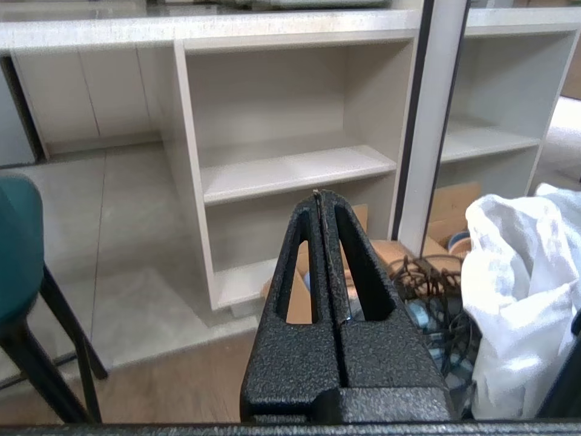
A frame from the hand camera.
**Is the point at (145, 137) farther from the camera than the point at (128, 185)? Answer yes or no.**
Yes.

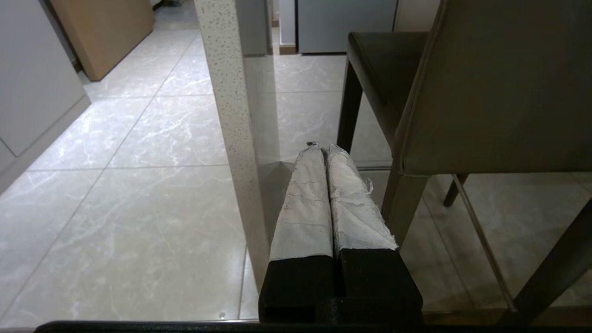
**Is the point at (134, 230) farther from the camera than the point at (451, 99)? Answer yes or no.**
Yes.

